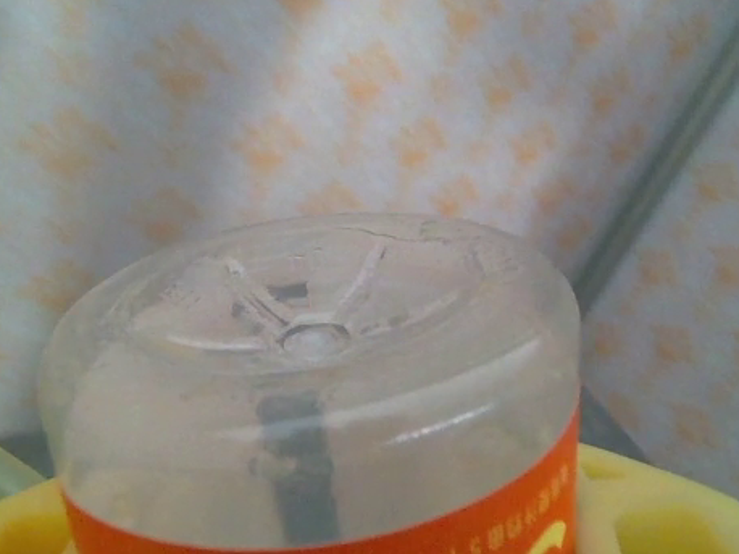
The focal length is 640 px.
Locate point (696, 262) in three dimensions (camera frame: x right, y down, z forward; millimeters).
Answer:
(371, -17, 734)

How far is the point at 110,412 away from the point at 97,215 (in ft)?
1.395

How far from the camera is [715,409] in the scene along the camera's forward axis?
0.739m

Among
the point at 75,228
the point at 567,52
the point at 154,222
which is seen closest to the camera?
the point at 75,228

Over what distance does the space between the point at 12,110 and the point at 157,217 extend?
0.130 m

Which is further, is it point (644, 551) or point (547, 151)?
point (547, 151)

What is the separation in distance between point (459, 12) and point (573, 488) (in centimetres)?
46.8

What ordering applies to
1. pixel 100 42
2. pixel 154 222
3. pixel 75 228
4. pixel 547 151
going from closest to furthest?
pixel 100 42, pixel 75 228, pixel 154 222, pixel 547 151

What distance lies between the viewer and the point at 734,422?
72.4 cm

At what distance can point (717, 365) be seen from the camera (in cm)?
73.0

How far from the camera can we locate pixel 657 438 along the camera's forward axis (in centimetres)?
80.5

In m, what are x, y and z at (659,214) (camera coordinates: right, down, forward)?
(0.343, -0.076, 0.763)

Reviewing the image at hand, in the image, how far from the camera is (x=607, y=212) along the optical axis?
777mm

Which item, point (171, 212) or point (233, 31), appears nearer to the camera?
point (233, 31)

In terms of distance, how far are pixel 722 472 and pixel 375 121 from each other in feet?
1.877

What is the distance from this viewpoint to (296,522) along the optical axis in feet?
0.167

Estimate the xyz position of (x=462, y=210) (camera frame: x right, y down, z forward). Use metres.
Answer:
(0.093, -0.067, 0.643)

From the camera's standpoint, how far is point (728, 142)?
0.684 m

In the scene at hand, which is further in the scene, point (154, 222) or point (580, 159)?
point (580, 159)

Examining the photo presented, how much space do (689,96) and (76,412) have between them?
2.500 ft

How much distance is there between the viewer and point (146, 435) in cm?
5.4

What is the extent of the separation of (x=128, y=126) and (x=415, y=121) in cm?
23.6

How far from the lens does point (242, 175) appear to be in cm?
48.1
